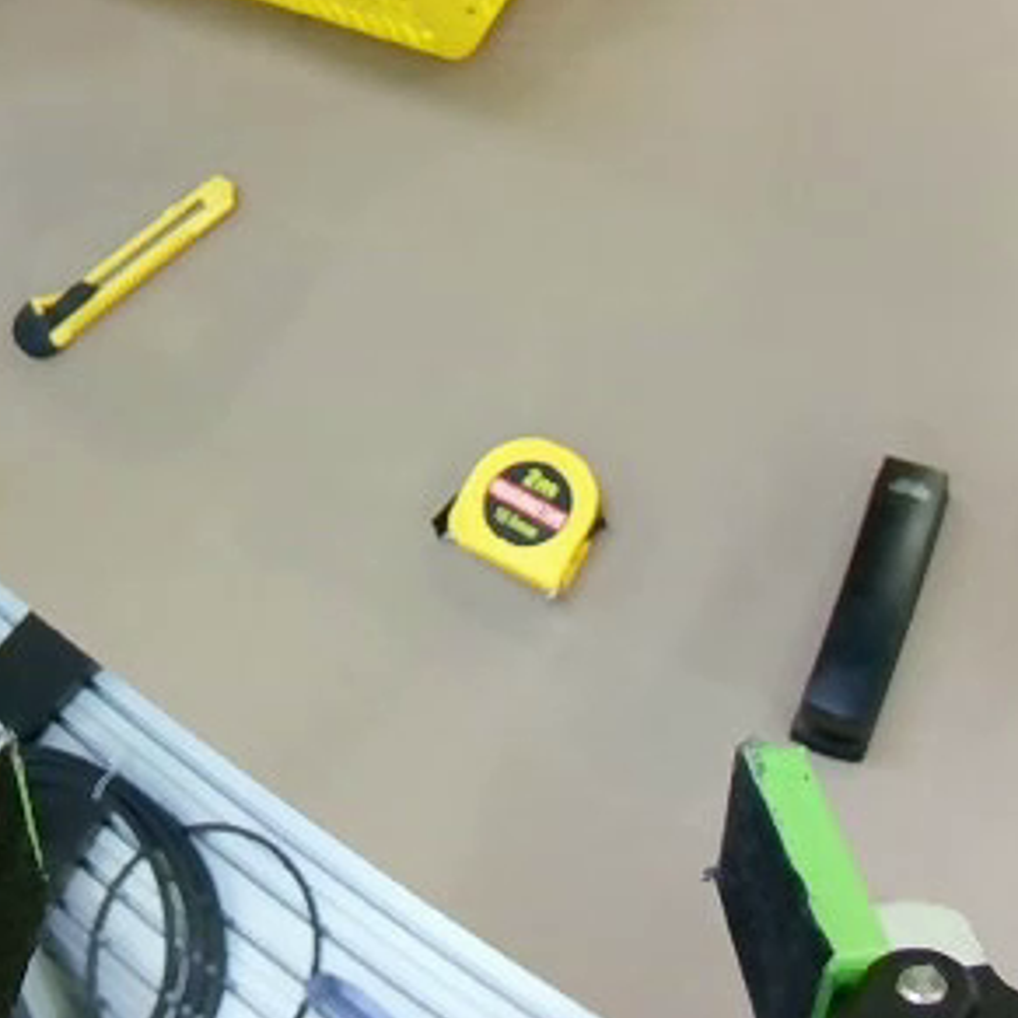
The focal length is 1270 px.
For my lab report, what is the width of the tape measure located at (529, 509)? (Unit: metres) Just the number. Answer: 0.060
